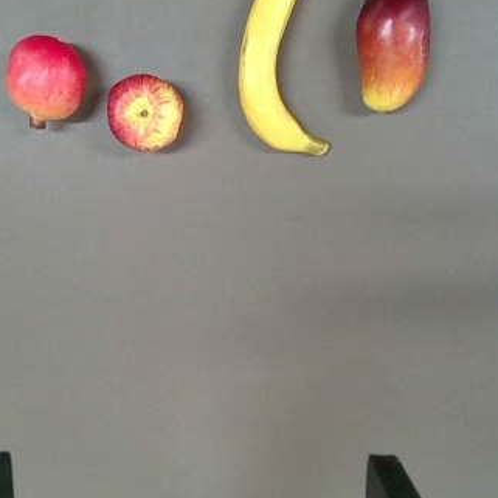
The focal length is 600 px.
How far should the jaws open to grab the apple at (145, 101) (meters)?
0.071
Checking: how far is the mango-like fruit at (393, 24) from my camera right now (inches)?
21.1
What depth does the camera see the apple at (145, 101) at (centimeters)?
55.8
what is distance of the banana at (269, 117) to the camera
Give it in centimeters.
58.2
